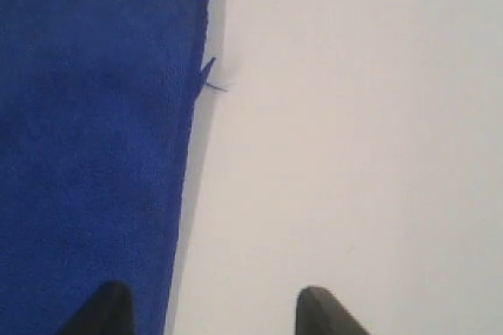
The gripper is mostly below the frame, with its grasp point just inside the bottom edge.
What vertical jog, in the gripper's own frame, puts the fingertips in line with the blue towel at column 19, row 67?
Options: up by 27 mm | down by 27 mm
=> up by 27 mm
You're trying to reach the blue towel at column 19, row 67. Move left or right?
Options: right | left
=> left
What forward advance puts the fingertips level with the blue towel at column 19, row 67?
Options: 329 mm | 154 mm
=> 154 mm
